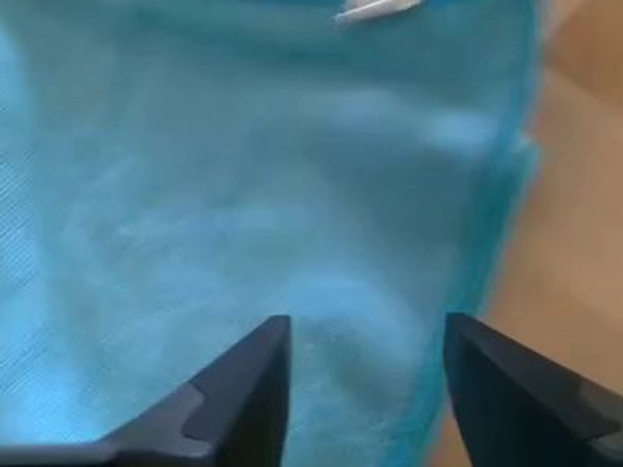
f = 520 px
**Question:** what's the in-plane offset to the towel at (189, 199) from the tool tip's line
[a] left by 5.6cm; up by 1.0cm [b] right by 5.6cm; up by 1.0cm
**Answer:** [a]

**Question:** Forward distance along the gripper's axis, fingertips to the towel at (189, 199)?
[a] 7.3cm [b] 4.6cm
**Answer:** [a]

